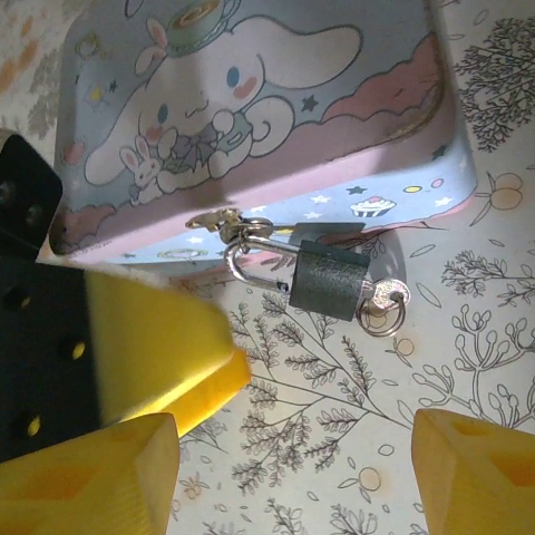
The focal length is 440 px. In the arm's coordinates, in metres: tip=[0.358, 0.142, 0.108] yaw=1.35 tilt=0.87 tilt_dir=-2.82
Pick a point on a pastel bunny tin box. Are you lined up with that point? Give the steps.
Pastel bunny tin box: at (292, 112)
Going straight down, the gripper lands at: (418, 412)
Gap right in the picture ≈ -0.008 m
Gap up in the picture ≈ 0.092 m
Picture right, in the arm's axes = (cos(yaw), sin(yaw)) = (cos(1.35), sin(1.35)) = (0.219, 0.976)
Picture up, in the arm's axes = (-sin(yaw), cos(yaw)) = (-0.976, 0.219)
Move = gap right × picture right + gap up × picture up = -0.008 × (0.219, 0.976) + 0.092 × (-0.976, 0.219) = (-0.092, 0.012) m
Goal = tip + move = (0.358, 0.142) + (-0.092, 0.012) = (0.266, 0.154) m
Distance to move = √((-0.092)² + 0.012²) = 0.093 m
Lined up (within 0.02 m)? 0.093 ≥ 0.02, so no
